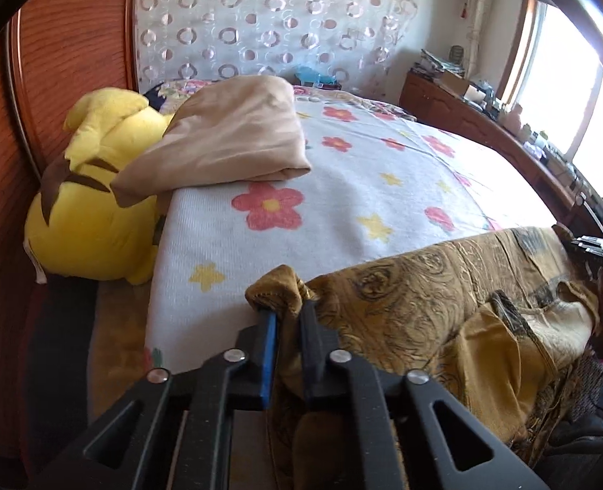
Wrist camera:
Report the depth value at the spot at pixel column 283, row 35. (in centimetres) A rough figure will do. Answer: Roughly 139 centimetres from the viewpoint.
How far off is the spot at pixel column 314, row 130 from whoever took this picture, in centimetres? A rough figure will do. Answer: About 27 centimetres.
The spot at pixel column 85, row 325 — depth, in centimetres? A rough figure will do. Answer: Maybe 27 centimetres.
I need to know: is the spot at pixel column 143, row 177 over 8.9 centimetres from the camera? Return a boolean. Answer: True
